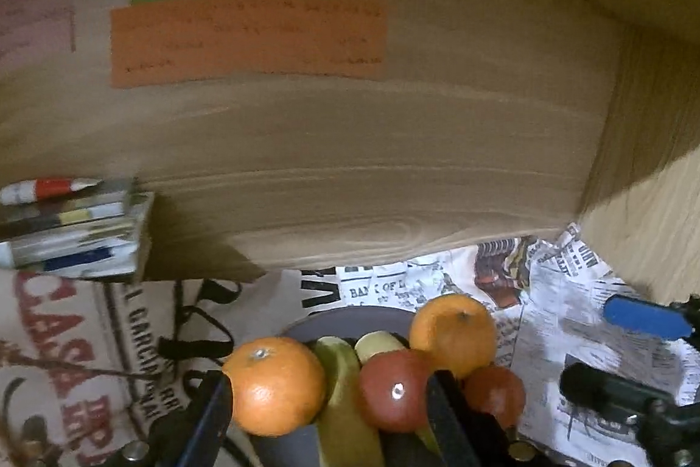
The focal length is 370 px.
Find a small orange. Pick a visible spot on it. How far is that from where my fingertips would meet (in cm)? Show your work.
Where the fingertips would meet: pixel (327, 378), depth ≈ 13.1 cm
Small orange: pixel (276, 379), depth ≈ 19.4 cm
Ahead = object depth − fingertip depth = 19.4 − 13.1 = 6.3 cm
Right of the fingertips ≈ -2.8 cm
Down from the fingertips ≈ 1.8 cm
Distance = √(ahead² + right² + down²) = √(6.3² + (-2.8)² + 1.8²) = 7.1 cm
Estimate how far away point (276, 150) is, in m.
0.276
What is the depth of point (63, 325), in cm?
16.6
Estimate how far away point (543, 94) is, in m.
0.299
